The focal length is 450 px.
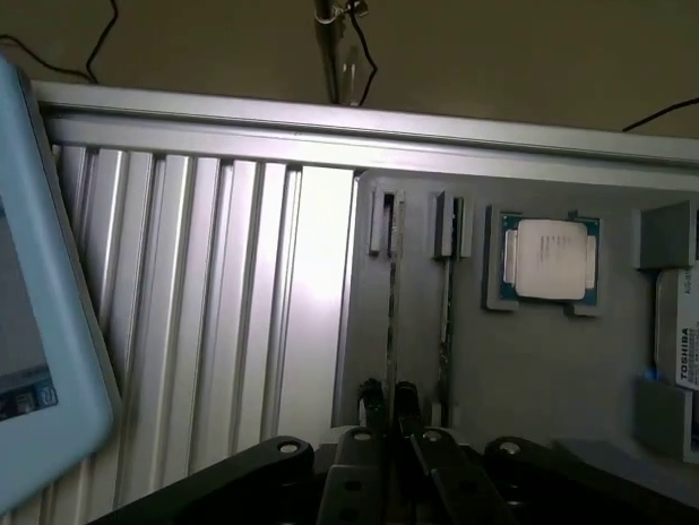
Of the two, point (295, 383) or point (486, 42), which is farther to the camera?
point (486, 42)

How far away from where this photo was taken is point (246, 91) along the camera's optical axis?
1.117m

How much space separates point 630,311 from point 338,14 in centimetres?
38.2

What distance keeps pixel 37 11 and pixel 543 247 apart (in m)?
1.416

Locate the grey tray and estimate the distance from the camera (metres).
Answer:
(533,369), 0.244 metres

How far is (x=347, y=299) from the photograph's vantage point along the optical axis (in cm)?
25.5

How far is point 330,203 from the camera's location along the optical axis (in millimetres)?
257

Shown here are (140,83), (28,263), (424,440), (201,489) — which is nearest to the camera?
(201,489)

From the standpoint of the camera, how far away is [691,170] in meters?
0.263

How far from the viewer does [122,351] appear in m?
0.250

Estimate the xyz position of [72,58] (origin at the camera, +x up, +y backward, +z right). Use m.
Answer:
(0.519, -1.124, -0.702)

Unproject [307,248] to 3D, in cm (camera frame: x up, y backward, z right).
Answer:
(0.8, -25.6, -2.4)

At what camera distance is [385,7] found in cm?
114.0

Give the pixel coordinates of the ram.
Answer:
(393, 307)

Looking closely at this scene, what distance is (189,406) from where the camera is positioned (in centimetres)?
24.9

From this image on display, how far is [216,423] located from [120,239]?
11.9 cm

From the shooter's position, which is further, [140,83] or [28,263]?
[140,83]

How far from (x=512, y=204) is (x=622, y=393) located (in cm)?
12.1

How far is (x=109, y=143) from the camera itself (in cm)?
25.7
